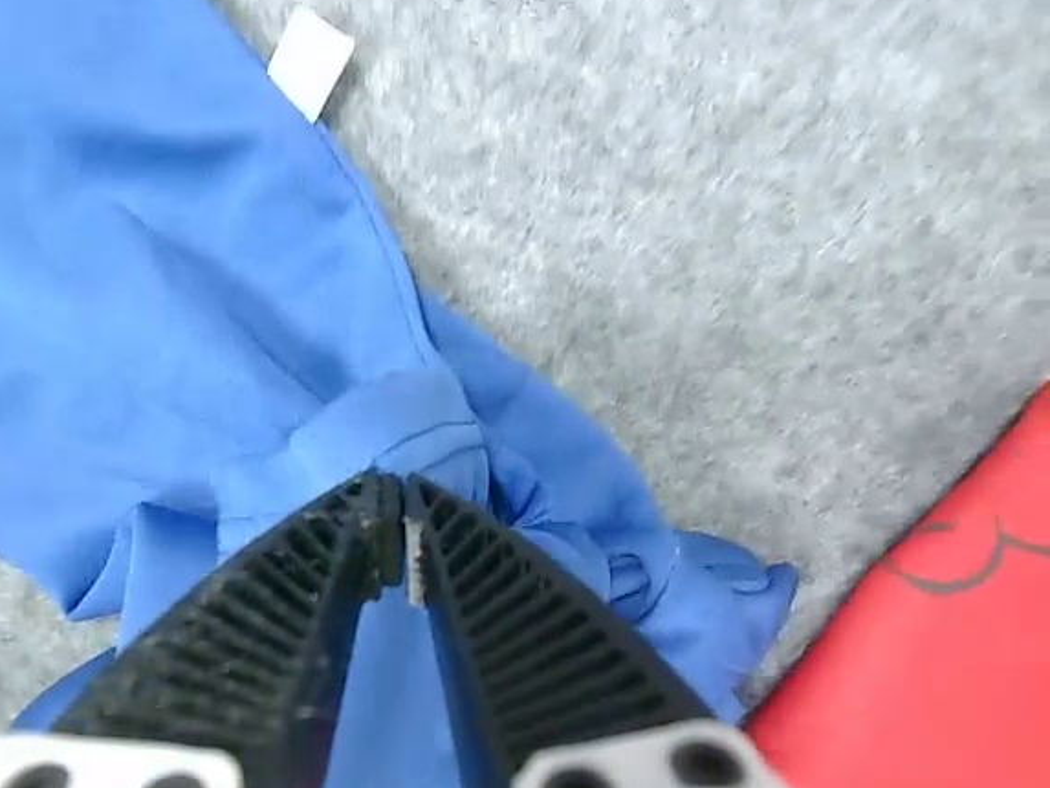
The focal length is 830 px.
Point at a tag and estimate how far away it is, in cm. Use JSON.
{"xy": [312, 61], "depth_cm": 18.2}
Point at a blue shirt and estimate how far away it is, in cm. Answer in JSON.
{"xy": [136, 288], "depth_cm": 18.6}
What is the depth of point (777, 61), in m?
0.180
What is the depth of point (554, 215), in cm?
19.0
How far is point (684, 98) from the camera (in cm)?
18.2
